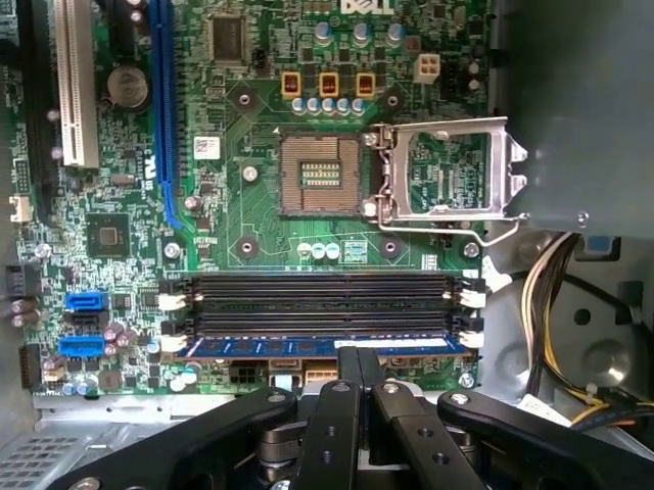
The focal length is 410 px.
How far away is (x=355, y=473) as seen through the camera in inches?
3.01

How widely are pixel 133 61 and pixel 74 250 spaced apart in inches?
3.97

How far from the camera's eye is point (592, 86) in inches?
5.58

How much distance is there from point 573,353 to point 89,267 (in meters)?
0.274

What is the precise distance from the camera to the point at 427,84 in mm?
204

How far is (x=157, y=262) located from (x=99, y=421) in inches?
3.93

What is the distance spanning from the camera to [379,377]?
13.5cm

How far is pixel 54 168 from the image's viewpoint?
20.2 centimetres

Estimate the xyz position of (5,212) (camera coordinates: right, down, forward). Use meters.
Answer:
(-0.163, -0.019, 0.201)

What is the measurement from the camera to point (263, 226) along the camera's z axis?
210 mm

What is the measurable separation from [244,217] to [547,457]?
0.165 meters

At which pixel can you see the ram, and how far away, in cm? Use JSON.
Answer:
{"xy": [308, 346], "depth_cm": 20.0}

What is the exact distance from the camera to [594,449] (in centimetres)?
8.5

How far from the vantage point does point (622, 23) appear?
0.127 meters

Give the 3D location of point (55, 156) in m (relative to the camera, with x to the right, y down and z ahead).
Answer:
(-0.131, -0.045, 0.192)

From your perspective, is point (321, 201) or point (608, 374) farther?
point (608, 374)

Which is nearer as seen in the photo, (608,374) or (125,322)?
(125,322)

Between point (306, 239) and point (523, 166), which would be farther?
point (306, 239)
